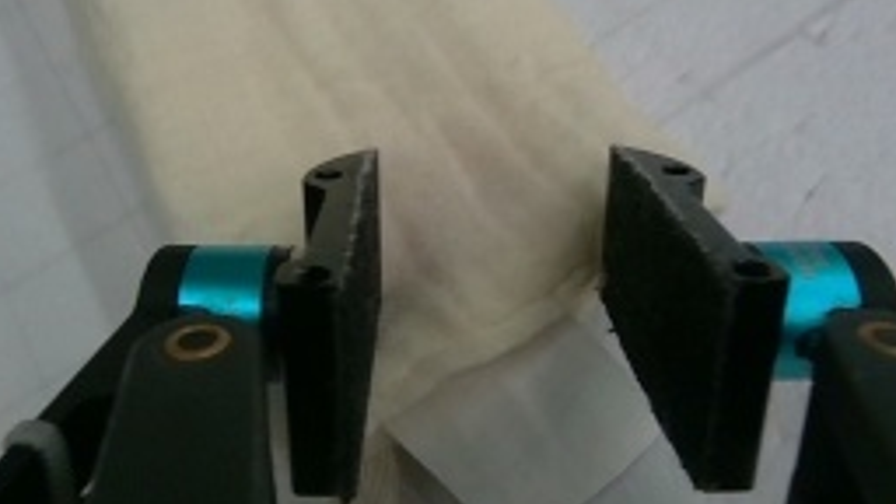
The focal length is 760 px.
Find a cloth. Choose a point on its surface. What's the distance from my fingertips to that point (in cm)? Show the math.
Where the fingertips would meet: pixel (475, 229), depth ≈ 11.2 cm
Cloth: pixel (316, 19), depth ≈ 14.0 cm
Forward = object depth − fingertip depth = 14.0 − 11.2 = 2.8 cm
Right of the fingertips ≈ -2.7 cm
Down from the fingertips ≈ -3.7 cm
Total distance = √(forward² + right² + down²) = √(2.8² + (-2.7)² + (-3.7)²) = 5.4 cm
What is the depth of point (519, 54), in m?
0.126
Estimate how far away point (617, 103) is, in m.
0.119
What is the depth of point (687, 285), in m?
0.076
